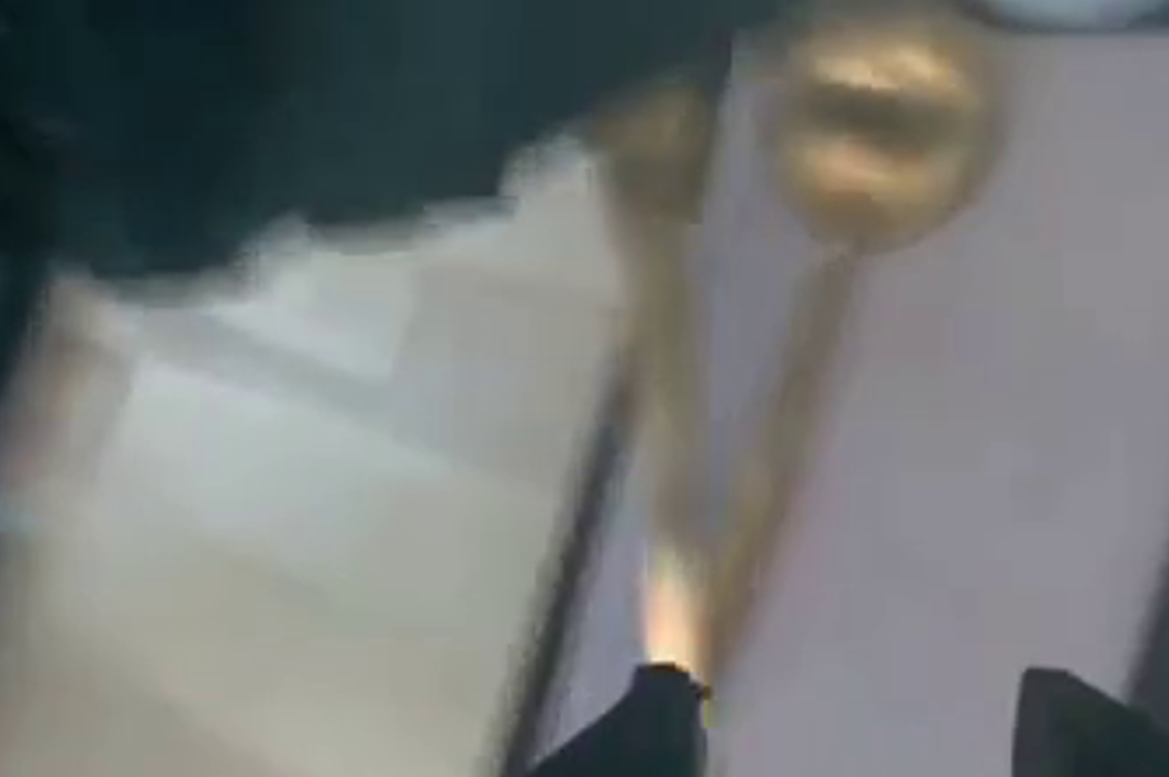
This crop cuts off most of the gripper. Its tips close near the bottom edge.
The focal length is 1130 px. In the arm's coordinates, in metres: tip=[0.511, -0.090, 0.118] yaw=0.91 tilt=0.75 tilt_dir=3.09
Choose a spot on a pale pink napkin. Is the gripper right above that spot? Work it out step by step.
Pale pink napkin: pixel (1044, 337)
Where the gripper would land: (1106, 772)
Offset right in the image ≈ -0.006 m
Offset up in the image ≈ 0.089 m
Image right, in the arm's axes = (cos(yaw), sin(yaw)) = (cos(0.91), sin(0.91)) = (0.614, 0.790)
Image up, in the arm's axes = (-sin(yaw), cos(yaw)) = (-0.790, 0.614)
Move = offset right * image right + offset up * image up = -0.006 * (0.614, 0.790) + 0.089 * (-0.790, 0.614) = (-0.074, 0.050) m
New position = tip + move = (0.511, -0.090) + (-0.074, 0.050) = (0.437, -0.040) m
Distance to move = sqrt((-0.074)^2 + 0.050^2) = 0.089 m
Lined up (within 0.02 m)? 0.089 >= 0.02, so no
